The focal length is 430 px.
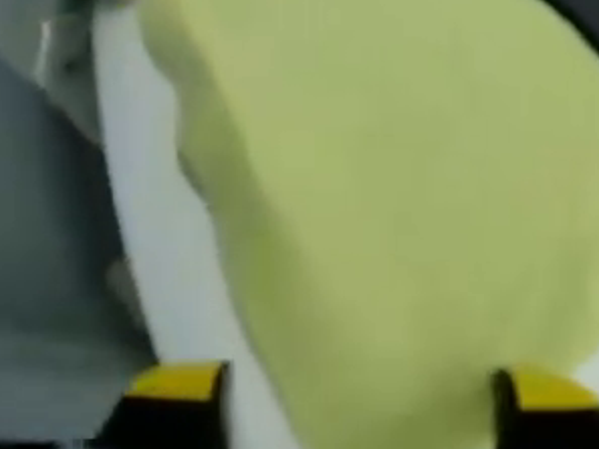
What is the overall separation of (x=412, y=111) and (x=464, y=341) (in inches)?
3.83

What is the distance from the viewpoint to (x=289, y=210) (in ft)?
0.516

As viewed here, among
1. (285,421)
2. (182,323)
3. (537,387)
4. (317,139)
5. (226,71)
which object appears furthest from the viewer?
(226,71)

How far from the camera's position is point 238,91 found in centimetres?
19.0

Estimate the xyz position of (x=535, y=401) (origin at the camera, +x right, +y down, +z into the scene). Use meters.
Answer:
(0.056, 0.046, 0.087)

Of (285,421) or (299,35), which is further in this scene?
(299,35)

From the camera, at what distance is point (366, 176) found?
159 millimetres

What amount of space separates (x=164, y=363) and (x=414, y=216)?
0.104 metres

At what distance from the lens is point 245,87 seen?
19.0 cm

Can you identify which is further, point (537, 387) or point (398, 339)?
point (398, 339)

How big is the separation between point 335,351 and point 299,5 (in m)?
0.185

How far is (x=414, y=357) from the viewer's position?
12.7 centimetres

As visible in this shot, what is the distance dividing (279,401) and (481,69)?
16.6 cm

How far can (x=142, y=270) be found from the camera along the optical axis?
6.17 inches

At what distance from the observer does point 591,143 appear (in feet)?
0.487

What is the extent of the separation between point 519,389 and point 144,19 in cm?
27.5

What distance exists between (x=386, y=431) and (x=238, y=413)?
0.152 feet

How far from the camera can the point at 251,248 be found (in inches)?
6.01

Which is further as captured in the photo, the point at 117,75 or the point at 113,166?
the point at 117,75

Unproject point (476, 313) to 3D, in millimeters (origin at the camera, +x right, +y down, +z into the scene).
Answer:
(57, 31, 129)

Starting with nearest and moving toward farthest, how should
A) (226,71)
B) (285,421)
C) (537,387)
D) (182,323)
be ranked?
(537,387) < (285,421) < (182,323) < (226,71)

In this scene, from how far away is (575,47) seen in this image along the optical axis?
0.574ft

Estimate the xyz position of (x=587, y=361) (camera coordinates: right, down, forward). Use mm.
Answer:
(93, 50, 113)
